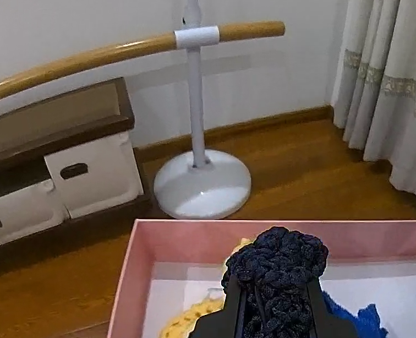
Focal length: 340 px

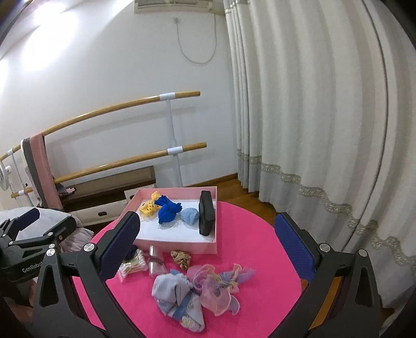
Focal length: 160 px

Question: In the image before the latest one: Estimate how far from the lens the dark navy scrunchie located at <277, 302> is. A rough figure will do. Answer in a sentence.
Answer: Its depth is about 0.1 meters.

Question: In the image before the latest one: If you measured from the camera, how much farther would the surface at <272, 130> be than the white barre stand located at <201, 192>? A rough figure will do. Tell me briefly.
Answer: Just about 0.4 meters.

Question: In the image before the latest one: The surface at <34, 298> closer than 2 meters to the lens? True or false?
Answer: True

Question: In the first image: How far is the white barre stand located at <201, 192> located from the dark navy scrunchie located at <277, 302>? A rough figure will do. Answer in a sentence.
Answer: My estimate is 1.3 meters.

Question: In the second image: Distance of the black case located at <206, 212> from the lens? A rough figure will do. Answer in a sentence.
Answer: It's about 0.4 meters away.

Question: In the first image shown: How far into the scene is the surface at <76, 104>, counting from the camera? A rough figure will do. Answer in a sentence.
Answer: Its depth is about 1.2 meters.

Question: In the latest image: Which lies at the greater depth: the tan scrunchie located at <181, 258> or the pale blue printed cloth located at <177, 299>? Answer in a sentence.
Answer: The tan scrunchie is deeper.

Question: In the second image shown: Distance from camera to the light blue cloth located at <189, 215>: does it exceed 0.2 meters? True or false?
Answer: True

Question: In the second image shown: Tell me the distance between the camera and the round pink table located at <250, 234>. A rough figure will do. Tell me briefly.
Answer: 0.4 meters, roughly.

